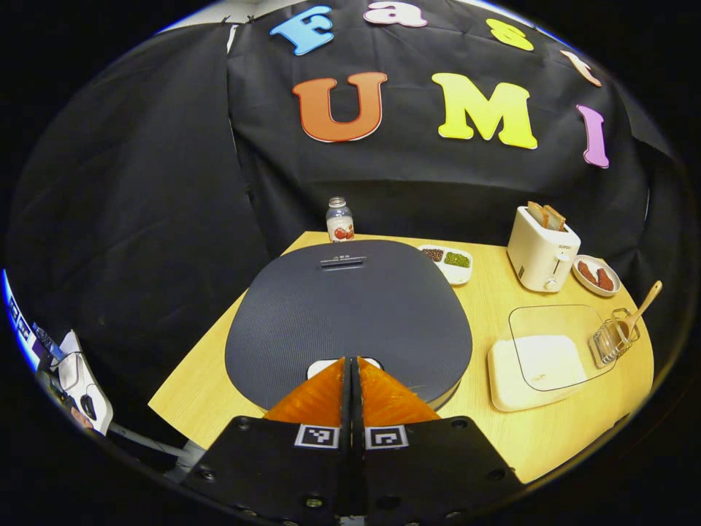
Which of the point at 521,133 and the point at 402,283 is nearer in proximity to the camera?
the point at 402,283

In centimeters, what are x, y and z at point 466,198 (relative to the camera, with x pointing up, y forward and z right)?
(24.4, 67.3, 38.2)

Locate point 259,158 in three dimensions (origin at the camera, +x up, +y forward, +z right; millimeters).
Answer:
(448, 749, -347)

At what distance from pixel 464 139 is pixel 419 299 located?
672mm

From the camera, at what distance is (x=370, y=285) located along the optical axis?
0.216 m

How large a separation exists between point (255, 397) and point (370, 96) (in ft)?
2.724

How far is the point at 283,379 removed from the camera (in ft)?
0.478

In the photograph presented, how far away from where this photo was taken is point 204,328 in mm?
792

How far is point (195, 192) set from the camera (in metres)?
0.635

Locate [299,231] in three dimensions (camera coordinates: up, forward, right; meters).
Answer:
(0.143, 0.924, -0.207)

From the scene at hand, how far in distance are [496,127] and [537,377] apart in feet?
2.509

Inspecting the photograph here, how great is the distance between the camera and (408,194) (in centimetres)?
71.9

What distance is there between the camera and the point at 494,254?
1.905 feet

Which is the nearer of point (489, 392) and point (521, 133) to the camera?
point (489, 392)

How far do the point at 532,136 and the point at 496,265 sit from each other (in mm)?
528

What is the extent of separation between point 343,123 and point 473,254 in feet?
2.004

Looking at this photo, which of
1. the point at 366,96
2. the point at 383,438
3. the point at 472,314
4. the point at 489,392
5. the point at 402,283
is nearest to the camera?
the point at 383,438

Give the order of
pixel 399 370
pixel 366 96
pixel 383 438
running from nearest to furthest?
pixel 383 438 < pixel 399 370 < pixel 366 96

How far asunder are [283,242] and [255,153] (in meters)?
0.443

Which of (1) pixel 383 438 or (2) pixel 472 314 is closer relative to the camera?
(1) pixel 383 438

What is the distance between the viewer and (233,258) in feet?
2.739

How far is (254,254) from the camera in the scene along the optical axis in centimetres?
90.5

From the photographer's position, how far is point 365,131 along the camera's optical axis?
628mm
